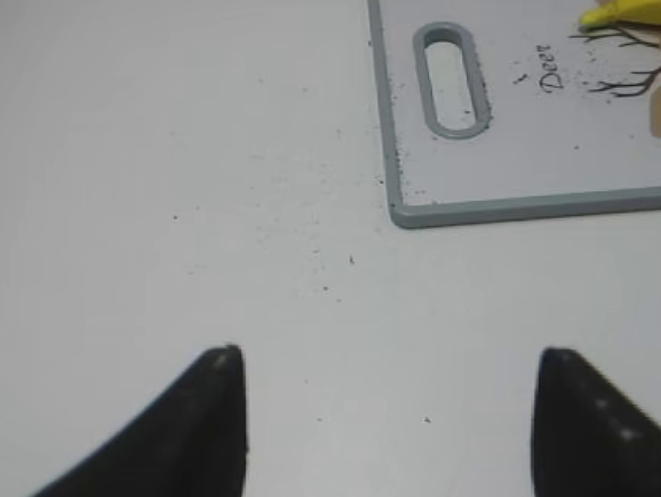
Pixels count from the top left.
depth from camera for the board at (495, 184)
(A) 32.0 inches (B) 61.4 inches (C) 16.7 inches
C
How far off is the board at (495, 184) from the spot at pixel (613, 326)?
(A) 4.0 inches (B) 2.3 inches (C) 1.3 inches (D) 6.9 inches
A
Any idea how far the spot at pixel (644, 113) is from the spot at pixel (445, 345)?
(A) 7.7 inches (B) 4.8 inches
A
I want the one farther from the camera, the spot at pixel (553, 413) or the spot at pixel (445, 345).
(A) the spot at pixel (445, 345) (B) the spot at pixel (553, 413)
A
Along the viewing direction, how far away is the spot at pixel (613, 326)?
(A) 14.7 inches (B) 7.5 inches
A
